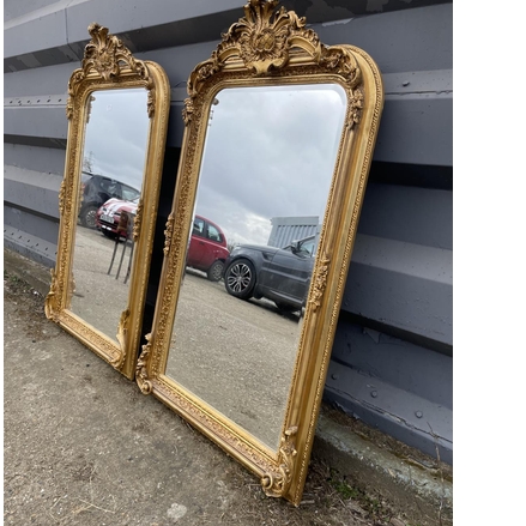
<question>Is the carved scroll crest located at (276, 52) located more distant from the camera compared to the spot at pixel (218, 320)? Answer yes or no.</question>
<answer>No.</answer>
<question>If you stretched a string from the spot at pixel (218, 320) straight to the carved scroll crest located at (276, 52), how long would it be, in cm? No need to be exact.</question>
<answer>95</answer>
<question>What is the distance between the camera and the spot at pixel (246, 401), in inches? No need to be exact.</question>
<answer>57</answer>
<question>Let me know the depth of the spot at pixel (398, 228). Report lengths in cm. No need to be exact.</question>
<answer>132</answer>
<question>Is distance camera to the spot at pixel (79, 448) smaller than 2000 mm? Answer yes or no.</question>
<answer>Yes.</answer>
